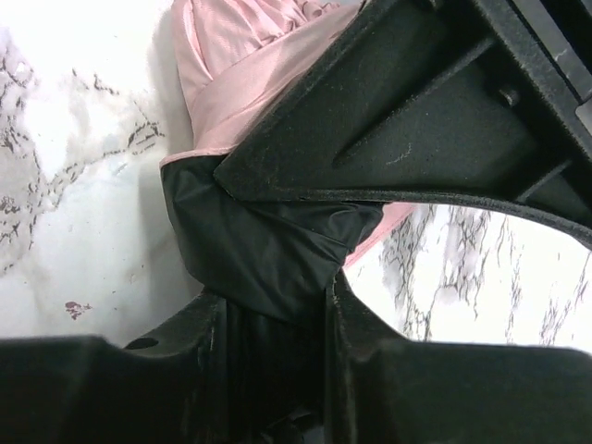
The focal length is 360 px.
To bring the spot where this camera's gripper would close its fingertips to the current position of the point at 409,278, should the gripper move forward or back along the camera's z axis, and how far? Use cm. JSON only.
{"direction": "forward", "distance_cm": 6.5}

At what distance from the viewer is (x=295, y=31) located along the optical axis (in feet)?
0.360

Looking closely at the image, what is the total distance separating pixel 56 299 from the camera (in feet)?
0.424

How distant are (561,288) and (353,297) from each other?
0.292 metres

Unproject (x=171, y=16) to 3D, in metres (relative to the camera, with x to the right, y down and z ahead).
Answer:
(-0.044, -0.073, 0.126)

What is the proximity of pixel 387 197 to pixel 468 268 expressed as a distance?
166 millimetres

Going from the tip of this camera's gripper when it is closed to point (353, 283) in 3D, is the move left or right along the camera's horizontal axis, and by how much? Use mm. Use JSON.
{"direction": "right", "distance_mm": 36}

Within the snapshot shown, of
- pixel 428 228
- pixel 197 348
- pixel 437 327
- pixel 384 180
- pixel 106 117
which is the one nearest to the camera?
pixel 197 348

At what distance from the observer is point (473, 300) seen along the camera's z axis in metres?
0.250

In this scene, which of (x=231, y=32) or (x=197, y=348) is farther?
(x=231, y=32)

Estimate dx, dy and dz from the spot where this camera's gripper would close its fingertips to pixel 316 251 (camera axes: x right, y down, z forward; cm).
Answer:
(1.2, -1.1, -3.5)

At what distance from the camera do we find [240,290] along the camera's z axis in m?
0.112

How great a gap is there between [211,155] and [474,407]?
0.094 meters

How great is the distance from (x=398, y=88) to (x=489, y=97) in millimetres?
23

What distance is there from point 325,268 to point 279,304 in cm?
1.8

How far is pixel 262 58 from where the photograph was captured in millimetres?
110

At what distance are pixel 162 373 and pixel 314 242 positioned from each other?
0.062 metres

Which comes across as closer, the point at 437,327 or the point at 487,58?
the point at 487,58

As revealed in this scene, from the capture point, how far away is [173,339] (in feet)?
0.253

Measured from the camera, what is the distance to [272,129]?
0.098 meters

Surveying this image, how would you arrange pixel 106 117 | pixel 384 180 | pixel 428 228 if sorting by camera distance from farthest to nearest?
1. pixel 428 228
2. pixel 106 117
3. pixel 384 180

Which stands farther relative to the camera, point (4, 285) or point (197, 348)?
point (4, 285)

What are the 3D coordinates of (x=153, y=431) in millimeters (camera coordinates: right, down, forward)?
(-25, 36, 63)

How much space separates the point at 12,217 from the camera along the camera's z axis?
0.118 m

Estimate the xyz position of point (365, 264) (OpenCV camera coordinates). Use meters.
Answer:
(0.036, 0.022, 0.195)

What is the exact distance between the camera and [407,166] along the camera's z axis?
10.0 cm

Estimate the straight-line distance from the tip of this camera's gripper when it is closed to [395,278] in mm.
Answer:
86
